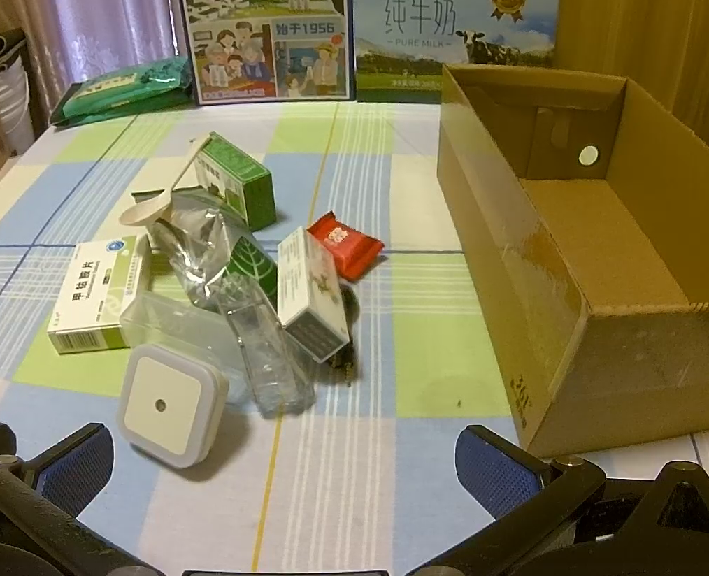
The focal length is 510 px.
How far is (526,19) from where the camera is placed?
601mm

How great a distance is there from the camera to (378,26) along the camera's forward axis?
2.034 ft

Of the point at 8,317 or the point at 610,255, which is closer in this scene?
the point at 8,317

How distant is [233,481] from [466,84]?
40.6cm

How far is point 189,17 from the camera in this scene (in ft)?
1.976

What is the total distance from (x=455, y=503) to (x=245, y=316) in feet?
0.563

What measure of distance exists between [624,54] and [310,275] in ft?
2.472

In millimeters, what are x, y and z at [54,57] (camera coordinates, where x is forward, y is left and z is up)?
(1382, 946, 768)

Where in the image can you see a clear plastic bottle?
(269,350)

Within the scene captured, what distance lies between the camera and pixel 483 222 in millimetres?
389

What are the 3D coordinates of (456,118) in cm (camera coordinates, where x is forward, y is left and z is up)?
(44.1, -9.2, 14.9)

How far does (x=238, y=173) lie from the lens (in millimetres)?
452

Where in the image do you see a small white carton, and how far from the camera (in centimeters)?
[310,295], 33.2 centimeters

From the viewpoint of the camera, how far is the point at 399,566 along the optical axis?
26.0 centimetres

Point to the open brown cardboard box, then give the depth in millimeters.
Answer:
(630, 267), 452 millimeters

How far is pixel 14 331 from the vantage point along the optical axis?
0.381 m

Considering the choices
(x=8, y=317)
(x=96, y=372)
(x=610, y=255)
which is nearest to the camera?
(x=96, y=372)

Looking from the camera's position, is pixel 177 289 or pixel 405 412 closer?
pixel 405 412

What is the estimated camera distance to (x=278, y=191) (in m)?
0.532

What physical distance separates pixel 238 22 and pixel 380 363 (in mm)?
497

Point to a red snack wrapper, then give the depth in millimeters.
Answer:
(346, 242), 444 millimeters
